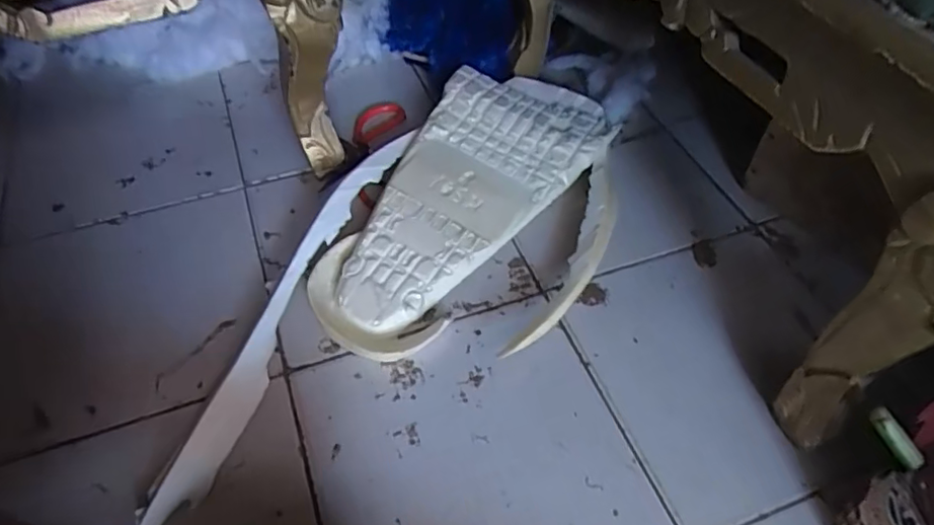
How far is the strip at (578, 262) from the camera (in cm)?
70.8
